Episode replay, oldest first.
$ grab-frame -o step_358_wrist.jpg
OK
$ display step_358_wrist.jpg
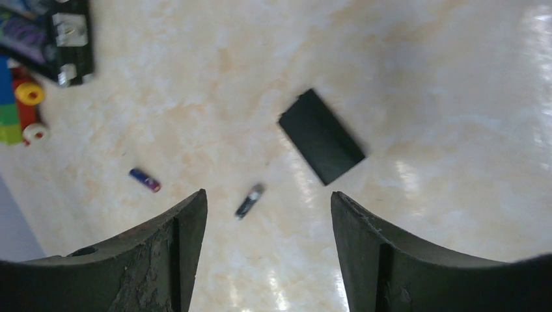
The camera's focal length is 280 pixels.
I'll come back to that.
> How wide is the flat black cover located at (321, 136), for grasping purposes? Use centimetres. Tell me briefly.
Looks like 3.7 centimetres.
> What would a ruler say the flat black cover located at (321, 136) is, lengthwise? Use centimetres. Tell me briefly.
Roughly 6.0 centimetres at its longest.
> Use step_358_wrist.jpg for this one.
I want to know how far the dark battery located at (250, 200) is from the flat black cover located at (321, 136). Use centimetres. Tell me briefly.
approx 9.5 centimetres
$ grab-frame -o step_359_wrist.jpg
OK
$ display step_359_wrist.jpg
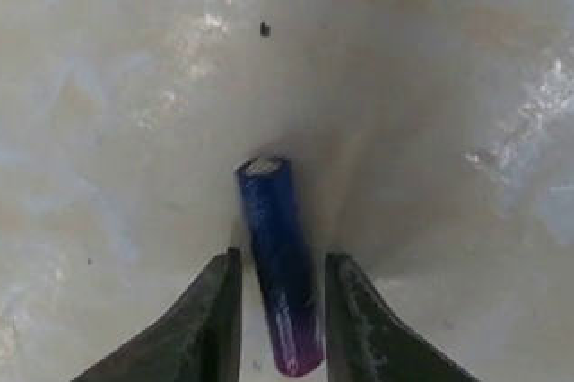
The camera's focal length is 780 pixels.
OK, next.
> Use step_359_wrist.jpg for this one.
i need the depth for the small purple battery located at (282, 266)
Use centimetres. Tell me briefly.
I'd say 14.5 centimetres.
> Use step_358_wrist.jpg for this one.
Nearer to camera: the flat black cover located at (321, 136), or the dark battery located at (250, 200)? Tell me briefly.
The flat black cover is in front.
